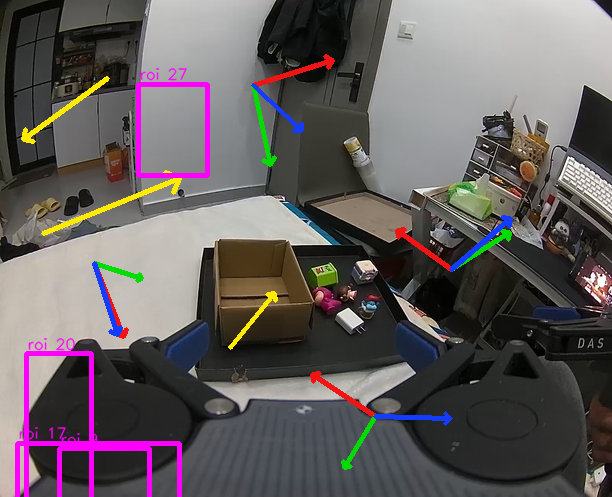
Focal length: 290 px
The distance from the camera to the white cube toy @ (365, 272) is 66 cm.
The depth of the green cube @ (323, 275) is 62 cm.
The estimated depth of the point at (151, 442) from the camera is 4 cm.
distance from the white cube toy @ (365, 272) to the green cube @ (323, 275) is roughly 11 cm
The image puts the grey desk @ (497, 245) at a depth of 50 cm.
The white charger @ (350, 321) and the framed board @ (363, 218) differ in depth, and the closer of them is the white charger.
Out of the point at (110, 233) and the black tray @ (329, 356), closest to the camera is the black tray @ (329, 356).
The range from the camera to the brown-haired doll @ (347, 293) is 61 cm.
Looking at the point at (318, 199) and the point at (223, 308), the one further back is the point at (318, 199).
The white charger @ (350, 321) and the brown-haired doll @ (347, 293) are 8 cm apart.
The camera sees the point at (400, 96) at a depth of 105 cm.
